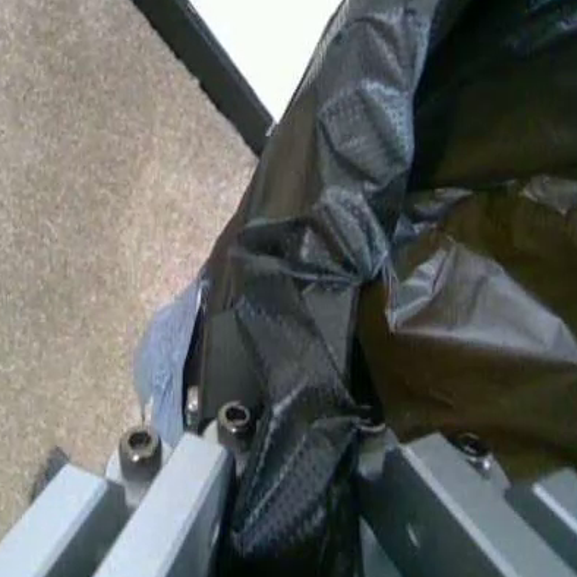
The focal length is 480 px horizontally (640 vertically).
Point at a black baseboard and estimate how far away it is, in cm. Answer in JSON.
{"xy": [172, 8], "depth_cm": 46.6}
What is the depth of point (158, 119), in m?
0.505
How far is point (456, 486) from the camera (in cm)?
7.4
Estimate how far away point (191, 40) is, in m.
0.494
